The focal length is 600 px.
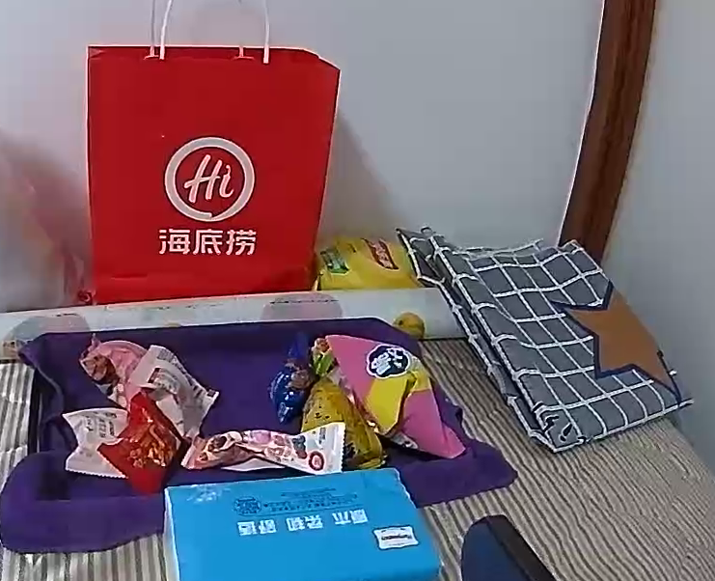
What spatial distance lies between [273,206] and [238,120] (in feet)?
0.307

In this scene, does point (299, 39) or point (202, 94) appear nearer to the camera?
point (202, 94)

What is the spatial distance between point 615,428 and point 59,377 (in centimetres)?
52.5

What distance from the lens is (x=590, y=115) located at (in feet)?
2.677

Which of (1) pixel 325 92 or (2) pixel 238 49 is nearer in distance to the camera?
(1) pixel 325 92

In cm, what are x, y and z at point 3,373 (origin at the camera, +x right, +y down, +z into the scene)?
(-31.9, 7.1, 46.6)

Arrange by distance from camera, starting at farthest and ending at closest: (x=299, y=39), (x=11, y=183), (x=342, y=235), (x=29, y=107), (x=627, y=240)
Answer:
(x=627, y=240)
(x=342, y=235)
(x=299, y=39)
(x=29, y=107)
(x=11, y=183)

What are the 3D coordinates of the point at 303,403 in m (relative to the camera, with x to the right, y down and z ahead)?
(-0.043, 0.092, 0.476)

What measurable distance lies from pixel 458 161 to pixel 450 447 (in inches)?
17.75

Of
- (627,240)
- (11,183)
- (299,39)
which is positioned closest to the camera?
(11,183)

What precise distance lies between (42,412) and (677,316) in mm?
761

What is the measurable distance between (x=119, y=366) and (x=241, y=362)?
0.129 m

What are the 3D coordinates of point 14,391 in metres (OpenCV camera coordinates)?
(-0.295, 0.085, 0.448)

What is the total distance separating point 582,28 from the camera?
0.750 meters

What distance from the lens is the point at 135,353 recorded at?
17.47 inches

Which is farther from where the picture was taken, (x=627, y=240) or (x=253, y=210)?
(x=627, y=240)

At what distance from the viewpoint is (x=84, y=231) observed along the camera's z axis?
2.067 feet

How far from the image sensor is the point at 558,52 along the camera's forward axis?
755 millimetres

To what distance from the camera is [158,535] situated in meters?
0.355

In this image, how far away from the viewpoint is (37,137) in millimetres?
562

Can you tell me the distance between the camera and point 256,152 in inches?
21.14

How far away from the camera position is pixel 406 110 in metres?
0.719

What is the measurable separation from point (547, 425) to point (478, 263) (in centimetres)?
24.9
